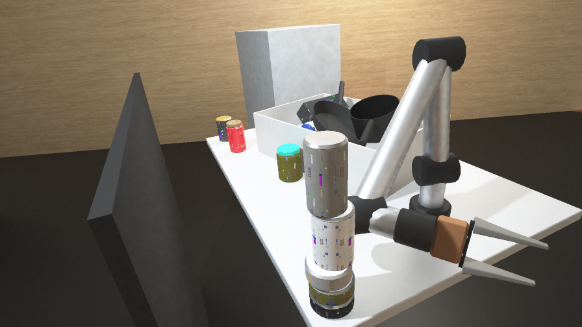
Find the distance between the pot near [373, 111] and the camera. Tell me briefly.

1118 millimeters, roughly.

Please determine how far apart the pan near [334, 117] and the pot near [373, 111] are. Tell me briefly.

About 147 millimeters apart.

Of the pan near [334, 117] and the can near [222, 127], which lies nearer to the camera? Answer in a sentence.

The nearer one is the pan.

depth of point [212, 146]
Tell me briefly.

About 1377 millimeters.

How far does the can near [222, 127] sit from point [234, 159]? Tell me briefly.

235 millimeters or so.

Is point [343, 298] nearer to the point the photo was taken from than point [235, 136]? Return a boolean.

True

